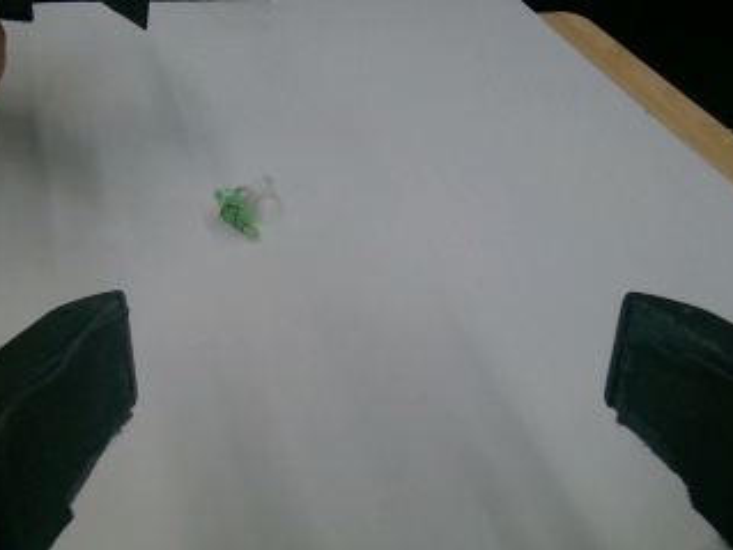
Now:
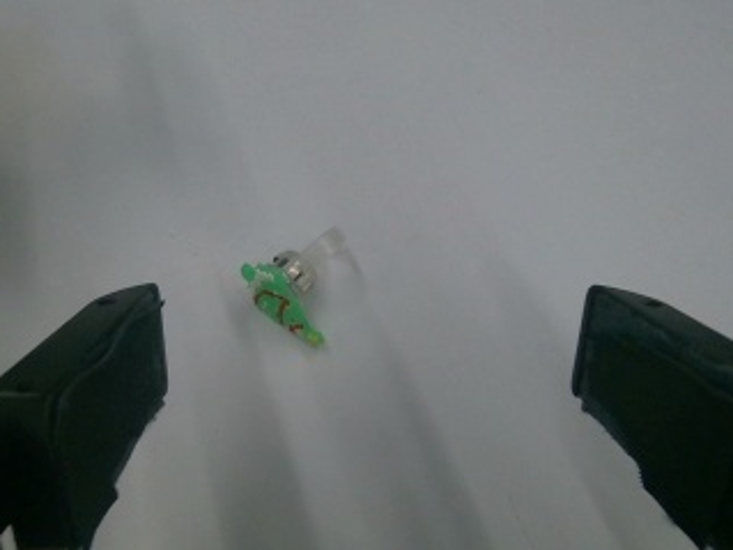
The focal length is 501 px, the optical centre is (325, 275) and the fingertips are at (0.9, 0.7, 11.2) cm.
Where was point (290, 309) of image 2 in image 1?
[242, 214]
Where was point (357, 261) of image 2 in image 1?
[281, 196]
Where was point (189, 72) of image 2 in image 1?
[190, 89]
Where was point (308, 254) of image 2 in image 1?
[253, 188]
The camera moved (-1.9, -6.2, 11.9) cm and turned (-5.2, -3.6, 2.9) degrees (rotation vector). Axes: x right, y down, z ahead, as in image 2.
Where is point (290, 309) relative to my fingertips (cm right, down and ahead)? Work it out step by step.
Match in image 1: (242, 214)
Lens distortion: small
With the camera's turn undone = (242, 214) rotated by (5.2, 3.6, -2.9) degrees = (269, 171)
Shift in y = 171 - 309 = -138 px
Pixels from centre = 171 - 275 = -104 px
Depth = (focal length × move down - pixels from centre × move ahead) / shift = (501 × (-6.2) - (-104) × 11.9) / (-138) = (-3106.2 - (-1237.6)) / (-138) = -1868.6 / (-138) = 13.5 cm
Right of the camera = (x - centre x) × depth / focal length = (290 - 325) × 13.5 / 501 = -0.9 cm
Down from the camera = (y - centre y) × depth / focal length = (309 - 275) × 13.5 / 501 = 0.9 cm
Offset = (right, down, depth) - fingertips = (-0.9, 0.9, 13.5) - (0.9, 0.7, 11.2) = (-1.8, 0.2, 2.3) cm
If I closed now, would that point be between the fingertips? no
